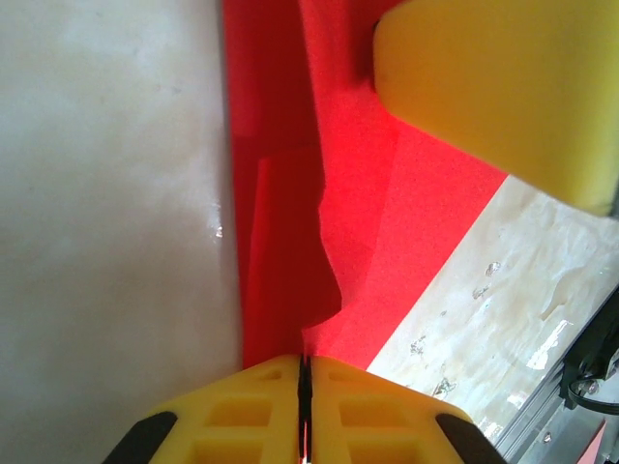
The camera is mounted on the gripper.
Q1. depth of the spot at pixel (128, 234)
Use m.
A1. I'd estimate 0.064 m.

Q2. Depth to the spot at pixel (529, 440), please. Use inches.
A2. Roughly 11.3 in.

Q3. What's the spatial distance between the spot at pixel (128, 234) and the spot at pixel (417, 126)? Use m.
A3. roughly 0.053 m

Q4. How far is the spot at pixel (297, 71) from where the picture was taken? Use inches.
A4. I'd say 2.8 in.

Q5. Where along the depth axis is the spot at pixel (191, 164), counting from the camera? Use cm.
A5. Roughly 6.7 cm from the viewpoint.

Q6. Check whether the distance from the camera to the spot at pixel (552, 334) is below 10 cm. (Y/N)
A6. N

